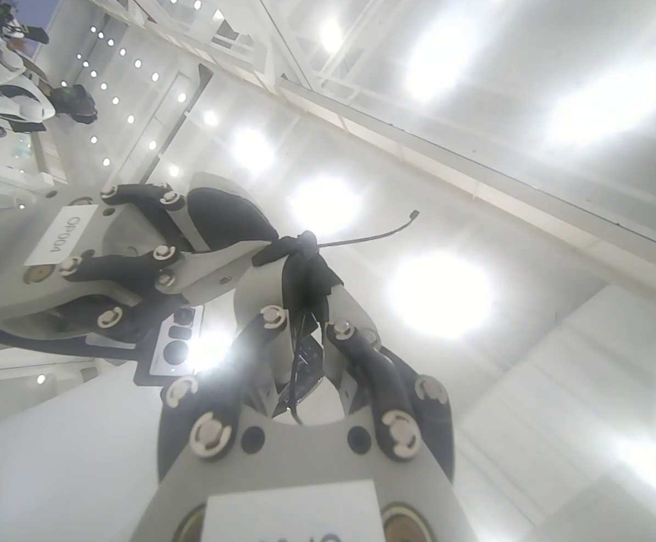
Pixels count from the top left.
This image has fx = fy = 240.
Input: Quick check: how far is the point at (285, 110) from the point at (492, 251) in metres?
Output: 3.43 metres.
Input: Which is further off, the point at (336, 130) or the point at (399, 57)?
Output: The point at (336, 130).
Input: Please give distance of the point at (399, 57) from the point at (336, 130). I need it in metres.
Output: 1.01 metres.
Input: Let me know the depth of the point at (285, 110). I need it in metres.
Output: 3.71 metres.
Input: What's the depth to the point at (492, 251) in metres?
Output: 2.51 metres.
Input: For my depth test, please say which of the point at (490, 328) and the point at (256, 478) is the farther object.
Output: The point at (490, 328).
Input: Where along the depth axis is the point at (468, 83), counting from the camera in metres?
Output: 2.52 metres.
